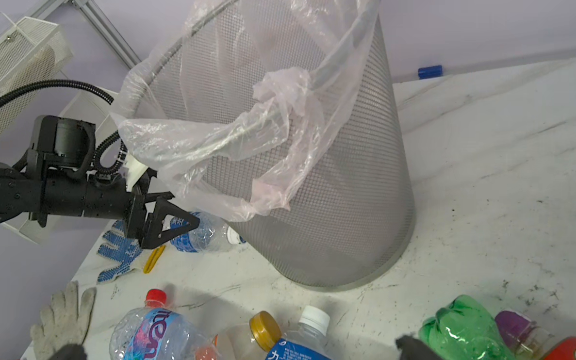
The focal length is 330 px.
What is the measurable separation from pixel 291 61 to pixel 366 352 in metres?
0.334

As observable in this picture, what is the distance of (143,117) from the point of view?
326 mm

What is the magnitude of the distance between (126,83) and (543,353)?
44.2 cm

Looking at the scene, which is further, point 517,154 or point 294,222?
point 517,154

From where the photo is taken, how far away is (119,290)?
58.8cm

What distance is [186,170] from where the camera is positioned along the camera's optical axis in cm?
22.8

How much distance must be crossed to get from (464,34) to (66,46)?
697mm

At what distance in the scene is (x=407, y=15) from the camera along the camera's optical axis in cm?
54.1

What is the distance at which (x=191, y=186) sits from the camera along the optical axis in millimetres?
234

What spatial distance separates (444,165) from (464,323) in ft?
0.736

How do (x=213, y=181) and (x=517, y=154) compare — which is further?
(x=517, y=154)

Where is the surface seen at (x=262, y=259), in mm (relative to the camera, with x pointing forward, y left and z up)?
(500, 42, -112)

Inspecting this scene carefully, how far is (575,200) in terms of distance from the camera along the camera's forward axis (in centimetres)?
38.5

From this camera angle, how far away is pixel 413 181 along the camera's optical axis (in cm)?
47.5

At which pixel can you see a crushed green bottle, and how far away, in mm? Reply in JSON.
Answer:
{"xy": [484, 357], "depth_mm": 281}

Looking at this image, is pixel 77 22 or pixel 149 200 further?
pixel 77 22

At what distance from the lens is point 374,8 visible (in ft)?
0.754

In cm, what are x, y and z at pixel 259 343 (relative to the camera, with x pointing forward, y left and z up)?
(38.2, 3.6, -17.6)
